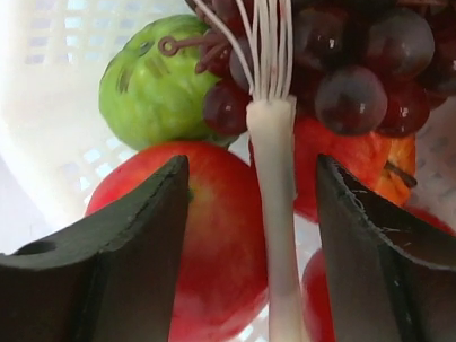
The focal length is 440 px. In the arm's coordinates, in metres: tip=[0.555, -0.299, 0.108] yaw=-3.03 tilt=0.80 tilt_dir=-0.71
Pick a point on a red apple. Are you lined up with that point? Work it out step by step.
Red apple: at (221, 290)
Spot straight below the gripper: (276, 142)
Offset right in the image ≈ 0.004 m
Offset up in the image ≈ -0.038 m
Image right, in the arm's axes = (cos(yaw), sin(yaw)) = (cos(-3.03), sin(-3.03)) = (-0.994, -0.111)
Image up, in the arm's axes = (-sin(yaw), cos(yaw)) = (0.111, -0.994)
Move = offset right × image right + offset up × image up = 0.004 × (-0.994, -0.111) + (-0.038) × (0.111, -0.994) = (-0.008, 0.037) m
Target = tip + move = (0.555, -0.299) + (-0.008, 0.037) = (0.547, -0.262) m
Distance to move = √((-0.008)² + 0.037²) = 0.038 m
Lined up (within 0.02 m)? 0.038 ≥ 0.02, so no
